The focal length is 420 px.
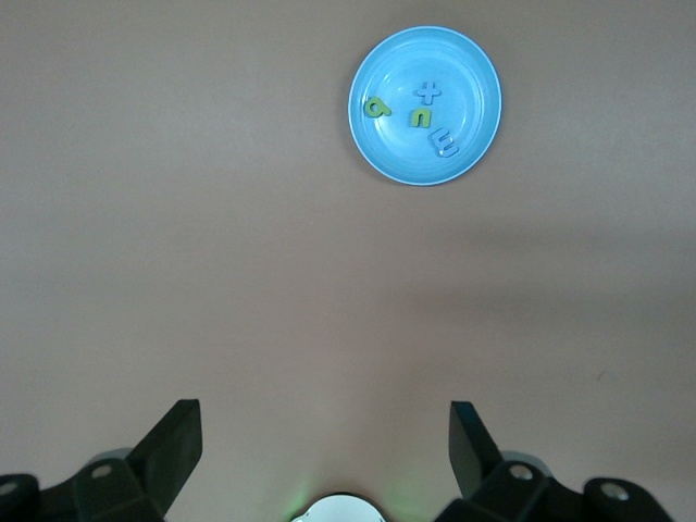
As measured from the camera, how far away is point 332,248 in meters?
0.625

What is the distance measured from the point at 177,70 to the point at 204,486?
0.675 metres

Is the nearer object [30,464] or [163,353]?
[163,353]

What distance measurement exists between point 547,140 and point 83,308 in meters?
0.745

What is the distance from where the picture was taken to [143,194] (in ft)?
2.049

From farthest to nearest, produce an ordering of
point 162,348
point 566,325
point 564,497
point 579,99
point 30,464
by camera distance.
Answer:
point 30,464
point 162,348
point 566,325
point 579,99
point 564,497

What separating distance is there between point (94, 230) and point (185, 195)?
15.9 centimetres

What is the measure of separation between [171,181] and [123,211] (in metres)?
0.091

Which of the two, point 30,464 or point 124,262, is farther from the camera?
point 30,464

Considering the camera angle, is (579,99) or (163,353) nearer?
(579,99)

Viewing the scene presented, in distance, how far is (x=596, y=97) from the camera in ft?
1.829

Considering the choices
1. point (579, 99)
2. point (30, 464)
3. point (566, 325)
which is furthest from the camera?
point (30, 464)

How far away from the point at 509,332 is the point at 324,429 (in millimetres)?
333

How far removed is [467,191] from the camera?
595 mm

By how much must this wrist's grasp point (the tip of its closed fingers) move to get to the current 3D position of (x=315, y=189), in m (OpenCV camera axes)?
(-0.041, -0.172, 0.443)

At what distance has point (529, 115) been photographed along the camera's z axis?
568 millimetres

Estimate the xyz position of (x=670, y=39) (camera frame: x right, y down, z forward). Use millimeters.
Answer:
(409, -290, 538)

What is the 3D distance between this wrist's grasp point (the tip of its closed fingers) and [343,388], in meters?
0.525

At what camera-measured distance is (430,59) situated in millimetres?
554

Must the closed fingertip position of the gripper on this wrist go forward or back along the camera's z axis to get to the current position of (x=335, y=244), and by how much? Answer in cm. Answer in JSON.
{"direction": "forward", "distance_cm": 45.8}

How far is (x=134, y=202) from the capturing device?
628 mm

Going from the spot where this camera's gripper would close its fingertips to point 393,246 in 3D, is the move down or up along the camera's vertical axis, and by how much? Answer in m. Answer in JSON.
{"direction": "up", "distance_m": 0.091}

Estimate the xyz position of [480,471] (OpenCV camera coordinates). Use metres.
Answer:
(0.035, 0.056, 0.115)

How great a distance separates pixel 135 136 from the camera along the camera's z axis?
60.7cm

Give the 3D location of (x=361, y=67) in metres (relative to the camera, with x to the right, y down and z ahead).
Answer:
(0.013, -0.258, 0.548)

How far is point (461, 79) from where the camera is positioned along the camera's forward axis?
1.828 ft

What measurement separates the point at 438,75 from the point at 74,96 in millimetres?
516
